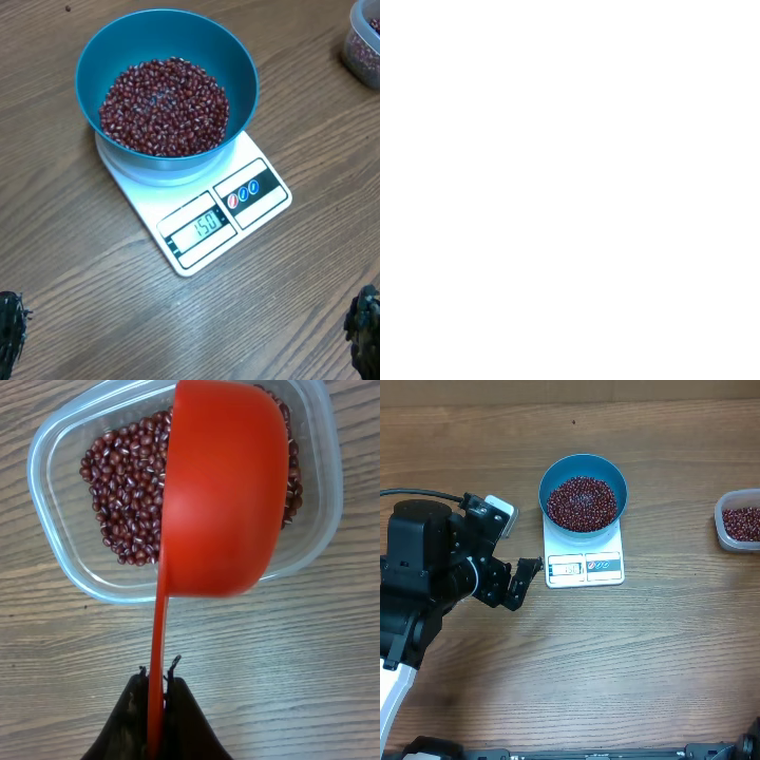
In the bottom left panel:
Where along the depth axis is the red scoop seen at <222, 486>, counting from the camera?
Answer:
Around 7.3 cm
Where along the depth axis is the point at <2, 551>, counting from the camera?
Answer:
Around 28.2 cm
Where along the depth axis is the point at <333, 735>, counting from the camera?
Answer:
Around 31.3 cm
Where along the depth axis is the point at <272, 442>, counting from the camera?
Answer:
Around 7.8 cm
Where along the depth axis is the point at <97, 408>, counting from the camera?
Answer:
Around 16.8 cm
